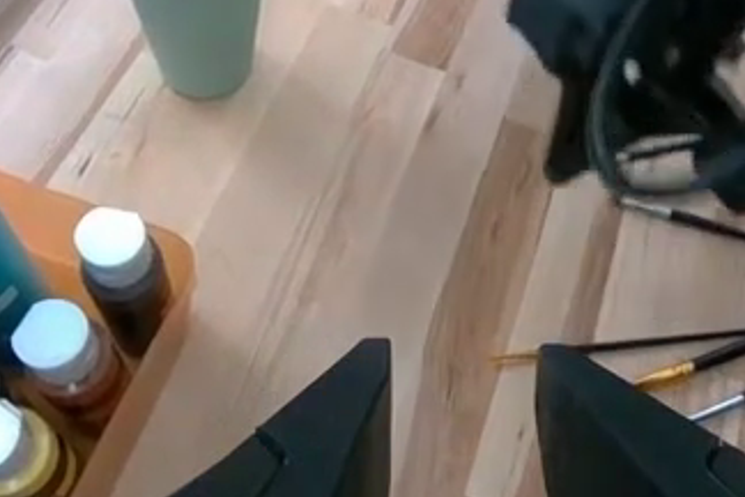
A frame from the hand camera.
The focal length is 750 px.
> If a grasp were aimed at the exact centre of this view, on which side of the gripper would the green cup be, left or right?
left
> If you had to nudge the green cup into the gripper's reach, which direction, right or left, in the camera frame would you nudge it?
right
